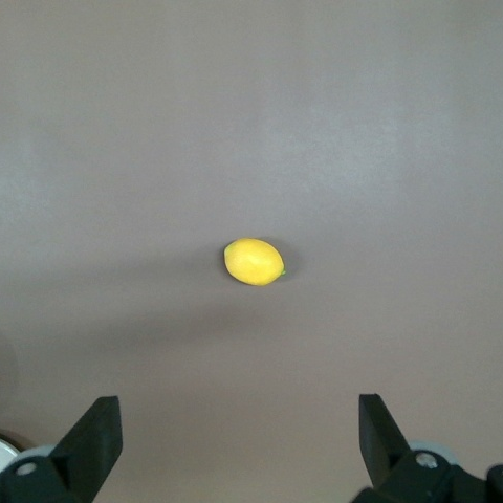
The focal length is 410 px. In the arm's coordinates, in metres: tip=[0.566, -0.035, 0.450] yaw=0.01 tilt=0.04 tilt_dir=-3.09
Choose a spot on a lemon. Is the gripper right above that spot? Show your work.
Lemon: pixel (255, 262)
Where the gripper would land: (267, 262)
Offset right in the image ~ -0.017 m
Offset up in the image ~ 0.001 m
Image right, in the arm's axes = (cos(yaw), sin(yaw)) = (cos(0.01), sin(0.01)) = (1.000, 0.010)
Image up, in the arm's axes = (-sin(yaw), cos(yaw)) = (-0.010, 1.000)
Move = offset right * image right + offset up * image up = -0.017 * (1.000, 0.010) + 0.001 * (-0.010, 1.000) = (-0.017, 0.001) m
Goal = tip + move = (0.566, -0.035) + (-0.017, 0.001) = (0.549, -0.034) m
Length of the move = sqrt((-0.017)**2 + 0.001**2) = 0.017 m
Lined up (within 0.02 m)? 0.017 < 0.02, so yes
